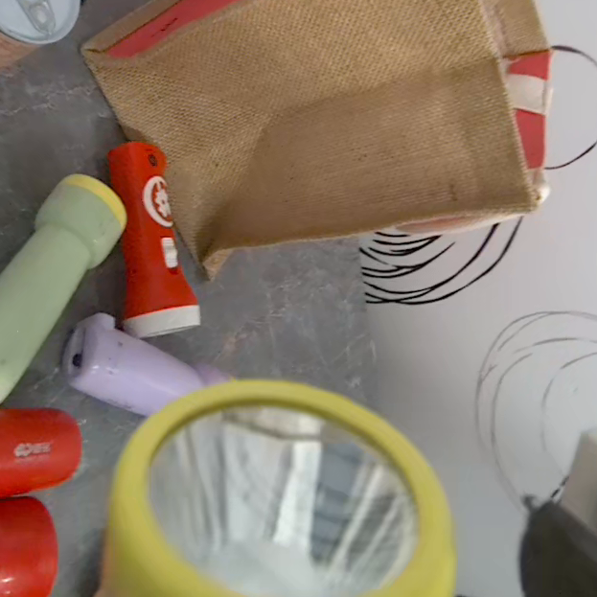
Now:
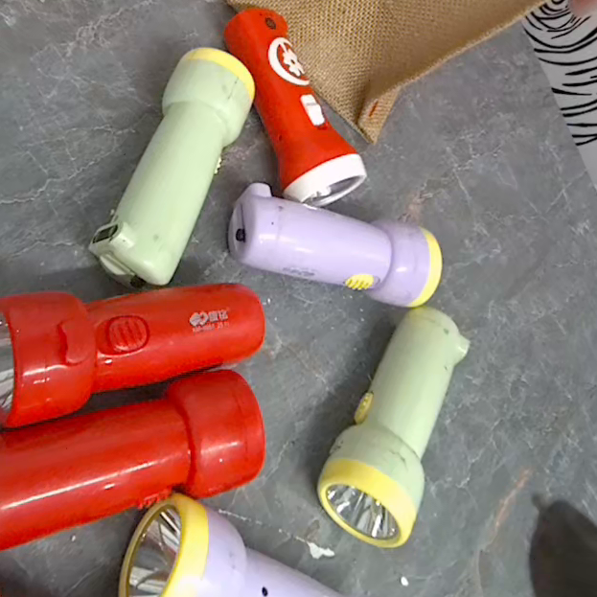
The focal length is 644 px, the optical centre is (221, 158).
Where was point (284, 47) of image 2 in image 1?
[159, 186]
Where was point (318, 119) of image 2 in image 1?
[172, 262]
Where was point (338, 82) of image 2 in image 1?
[196, 220]
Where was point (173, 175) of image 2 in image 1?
[32, 299]
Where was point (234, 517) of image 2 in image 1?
out of view
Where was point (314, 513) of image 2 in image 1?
out of view
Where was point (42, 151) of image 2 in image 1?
out of view
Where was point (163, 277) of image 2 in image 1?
out of view
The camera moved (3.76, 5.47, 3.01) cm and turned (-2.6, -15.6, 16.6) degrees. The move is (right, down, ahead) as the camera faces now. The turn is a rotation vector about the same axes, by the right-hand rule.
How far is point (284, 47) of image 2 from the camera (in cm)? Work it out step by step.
In image 1: (159, 186)
Lens distortion: small, but non-square pixels can throw off triangulation
Depth ≈ 38.3 cm
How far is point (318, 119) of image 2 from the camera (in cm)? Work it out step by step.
In image 1: (172, 262)
Lens distortion: small, but non-square pixels can throw off triangulation
Depth ≈ 36.6 cm
